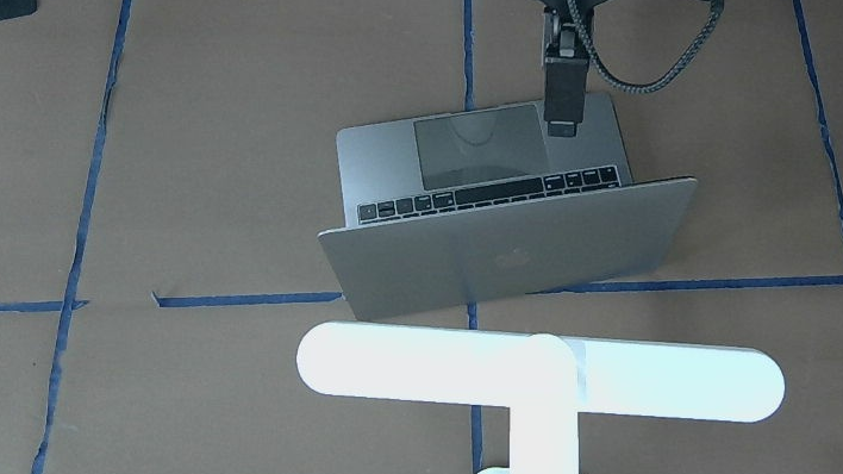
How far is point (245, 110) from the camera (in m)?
0.914
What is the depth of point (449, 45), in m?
0.958
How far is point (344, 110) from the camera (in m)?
0.917
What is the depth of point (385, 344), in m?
0.466
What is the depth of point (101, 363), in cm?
79.0
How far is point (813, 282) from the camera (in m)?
0.852
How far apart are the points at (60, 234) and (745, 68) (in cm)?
76.8
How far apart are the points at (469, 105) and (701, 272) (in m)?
0.313
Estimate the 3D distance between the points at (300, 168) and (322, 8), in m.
0.209
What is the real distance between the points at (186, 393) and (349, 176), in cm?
26.5
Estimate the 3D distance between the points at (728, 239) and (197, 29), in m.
0.649
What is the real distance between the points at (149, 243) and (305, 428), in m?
0.255
